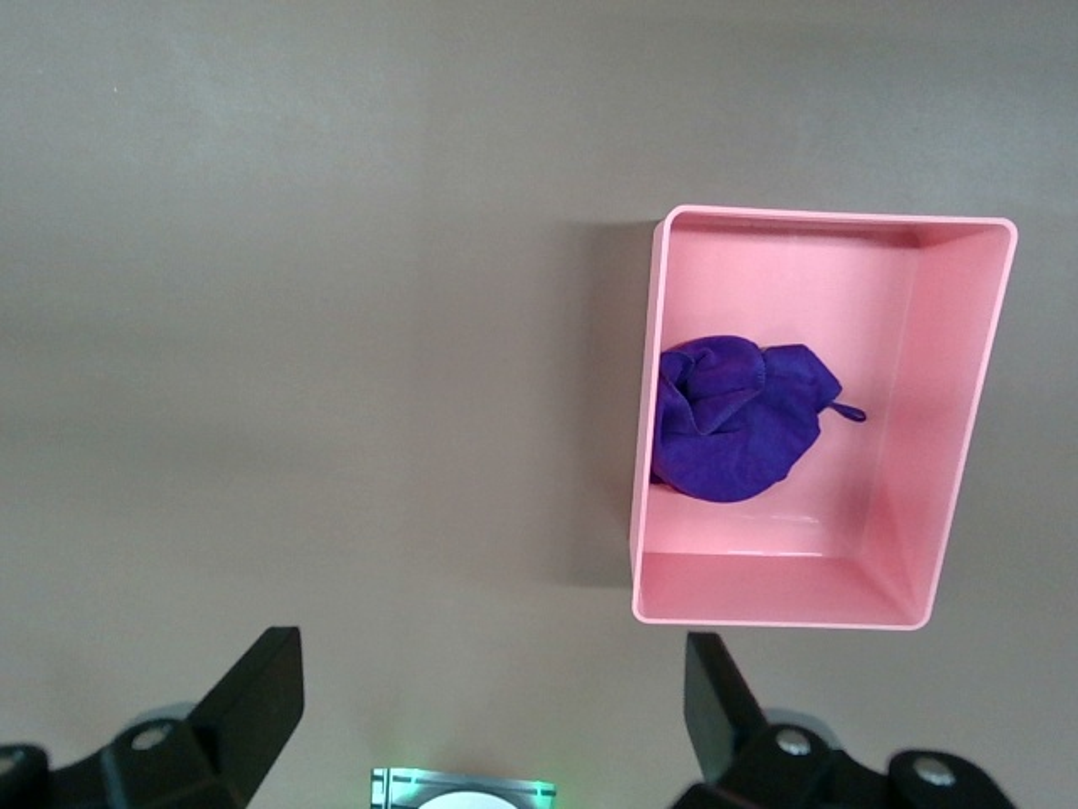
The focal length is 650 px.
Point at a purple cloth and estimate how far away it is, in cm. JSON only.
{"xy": [738, 405], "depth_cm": 51.9}
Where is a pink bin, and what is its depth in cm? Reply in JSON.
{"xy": [893, 295], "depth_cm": 54.8}
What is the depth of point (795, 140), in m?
0.514
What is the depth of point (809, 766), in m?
0.098
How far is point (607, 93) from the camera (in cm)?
50.5
